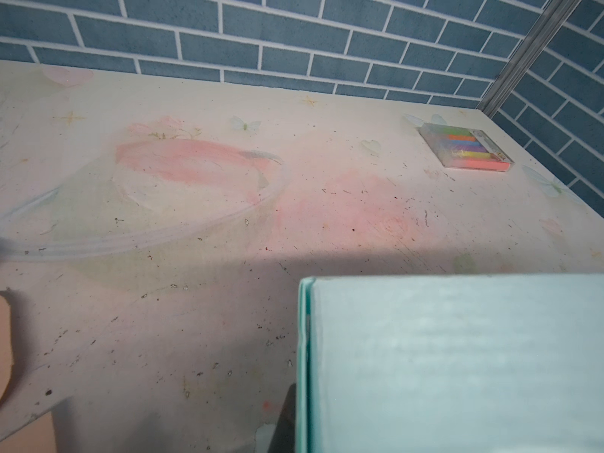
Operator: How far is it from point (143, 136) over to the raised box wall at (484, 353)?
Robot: It's about 36.8 cm.
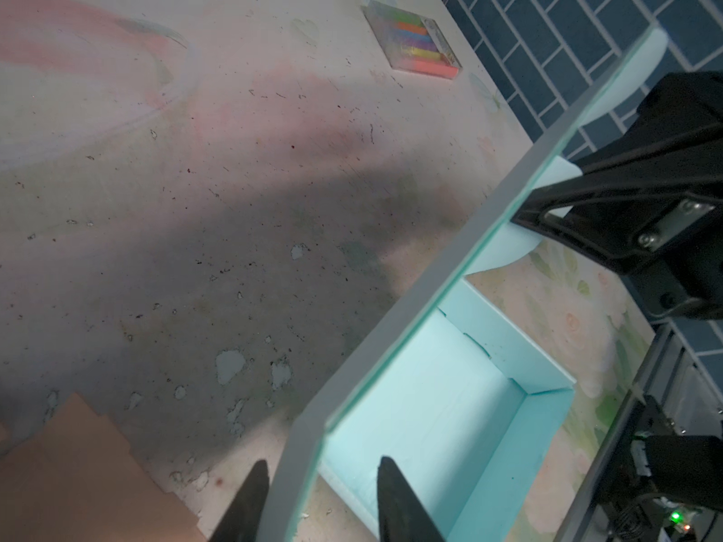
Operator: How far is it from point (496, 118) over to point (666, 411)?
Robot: It's about 47.8 cm.
